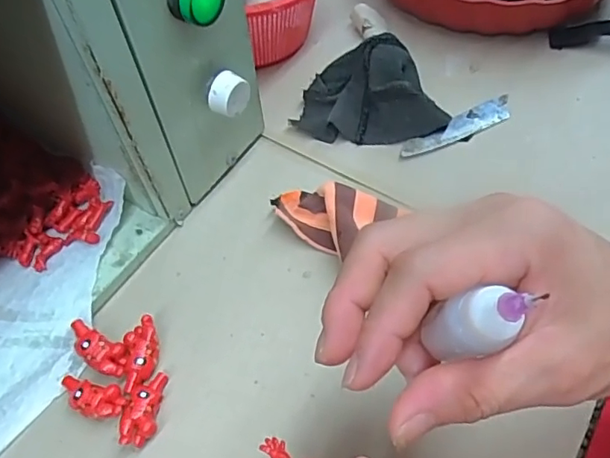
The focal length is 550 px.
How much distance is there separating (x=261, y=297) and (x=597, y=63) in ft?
1.089

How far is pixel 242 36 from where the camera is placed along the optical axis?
1.120 ft

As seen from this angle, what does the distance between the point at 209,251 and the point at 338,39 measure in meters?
0.235

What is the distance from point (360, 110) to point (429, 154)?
6.2 centimetres

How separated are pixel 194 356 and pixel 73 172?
0.489ft

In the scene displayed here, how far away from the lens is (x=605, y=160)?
391 millimetres

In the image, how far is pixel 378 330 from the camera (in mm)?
173

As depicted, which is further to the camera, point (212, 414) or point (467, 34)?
point (467, 34)

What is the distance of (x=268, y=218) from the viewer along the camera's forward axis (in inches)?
14.52

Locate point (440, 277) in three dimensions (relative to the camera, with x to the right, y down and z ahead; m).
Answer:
(0.042, 0.015, 0.171)

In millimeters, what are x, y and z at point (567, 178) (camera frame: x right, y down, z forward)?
(184, -35, 386)

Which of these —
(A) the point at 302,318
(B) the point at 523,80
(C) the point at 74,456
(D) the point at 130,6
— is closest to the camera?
(D) the point at 130,6

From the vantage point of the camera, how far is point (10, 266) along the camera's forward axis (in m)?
0.338

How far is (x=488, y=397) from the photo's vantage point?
0.558ft

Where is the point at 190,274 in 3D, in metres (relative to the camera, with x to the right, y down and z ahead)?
(-0.073, 0.029, 0.353)

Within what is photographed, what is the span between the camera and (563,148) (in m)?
0.399

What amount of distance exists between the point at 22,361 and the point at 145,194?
0.387ft

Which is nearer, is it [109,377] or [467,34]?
[109,377]

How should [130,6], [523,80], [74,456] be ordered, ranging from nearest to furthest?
[130,6] < [74,456] < [523,80]

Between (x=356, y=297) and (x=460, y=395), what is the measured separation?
0.155 ft

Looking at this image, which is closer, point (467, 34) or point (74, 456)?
point (74, 456)

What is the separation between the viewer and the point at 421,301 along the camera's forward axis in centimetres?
17.3

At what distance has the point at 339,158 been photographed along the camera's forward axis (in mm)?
400
